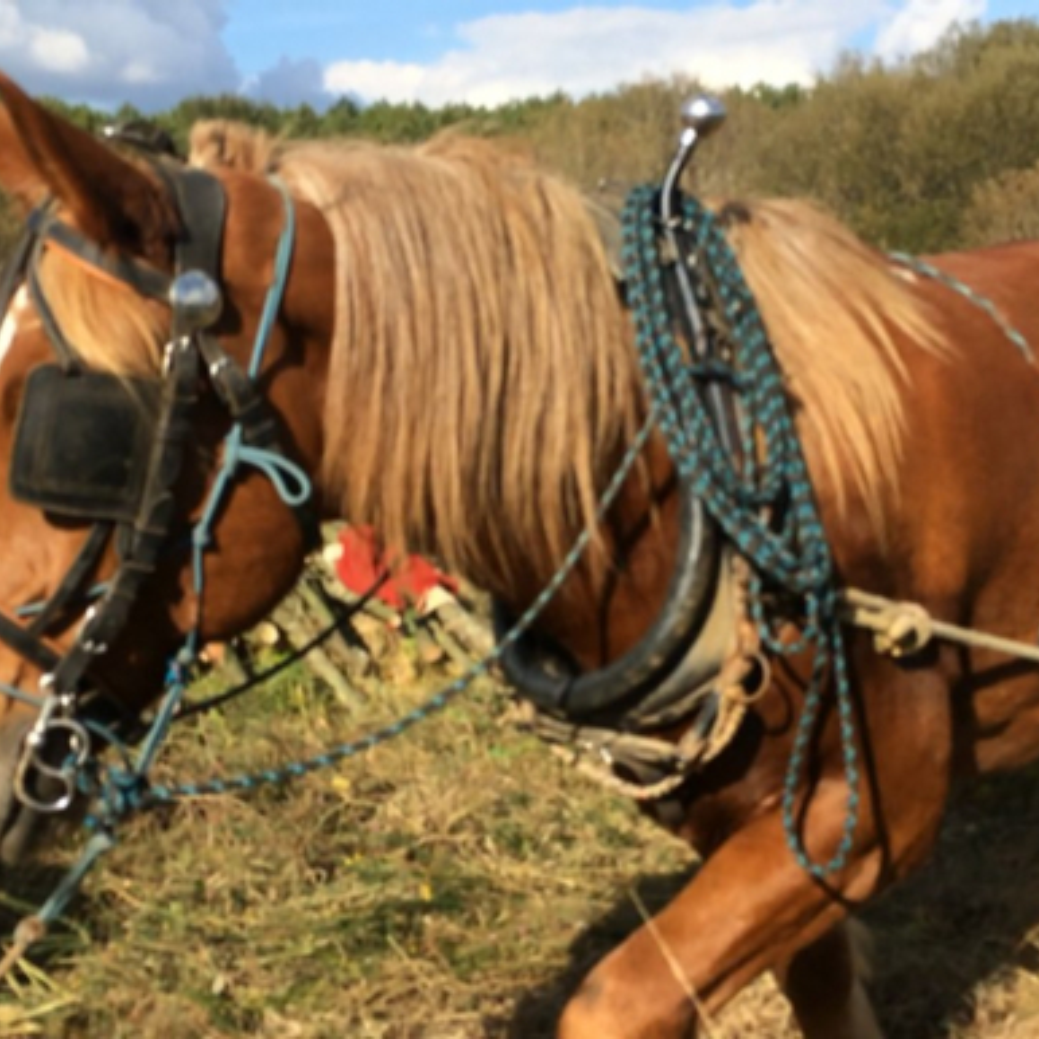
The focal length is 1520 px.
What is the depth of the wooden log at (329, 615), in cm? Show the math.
Opposite edges: (301, 579), (363, 673)
Real size: about 41.6 cm
Size in pixels = sqrt((363 - 301)^2 + (673 - 579)^2) = 113 px
Depth = focal length * real size / size in pixels = 1520 * 41.6 / 113 = 559.6 cm
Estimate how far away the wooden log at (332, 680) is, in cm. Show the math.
Opposite edges: (310, 652), (361, 710)
Real size: about 27.4 cm
Size in pixels = sqrt((361 - 310)^2 + (710 - 652)^2) = 77 px
Depth = focal length * real size / size in pixels = 1520 * 27.4 / 77 = 540.9 cm
